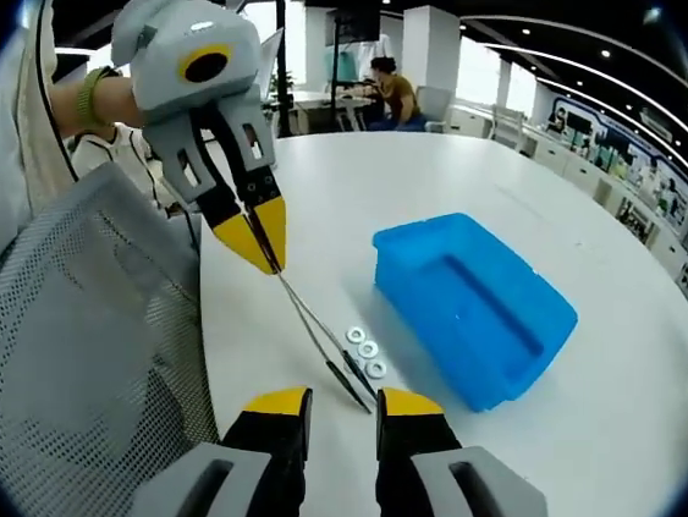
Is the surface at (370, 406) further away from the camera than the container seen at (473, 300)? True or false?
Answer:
False.
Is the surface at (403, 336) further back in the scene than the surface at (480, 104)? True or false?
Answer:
False.
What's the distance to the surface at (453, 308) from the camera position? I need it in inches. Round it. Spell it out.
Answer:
Nine inches.
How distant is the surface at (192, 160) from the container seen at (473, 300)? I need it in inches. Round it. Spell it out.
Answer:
Ten inches.
